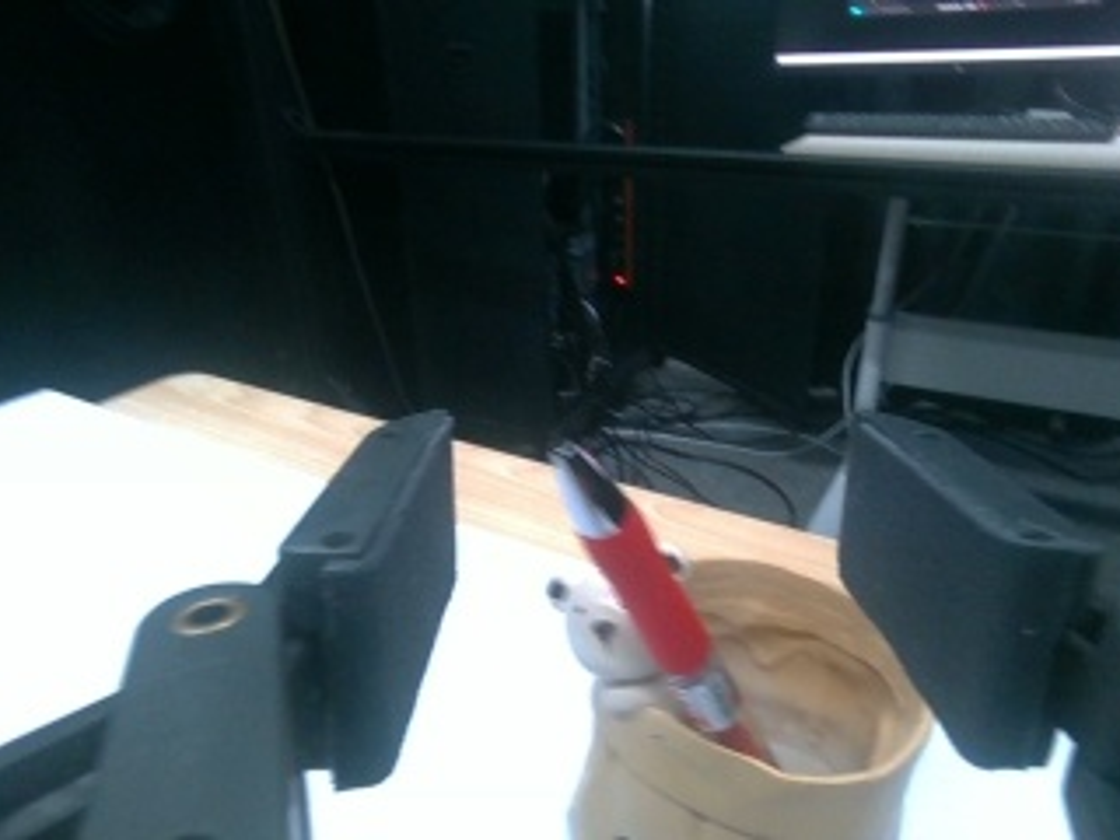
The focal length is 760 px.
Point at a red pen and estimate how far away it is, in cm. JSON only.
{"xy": [610, 523], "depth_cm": 16.0}
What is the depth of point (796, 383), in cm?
169.3
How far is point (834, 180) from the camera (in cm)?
91.1
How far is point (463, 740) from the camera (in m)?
0.248
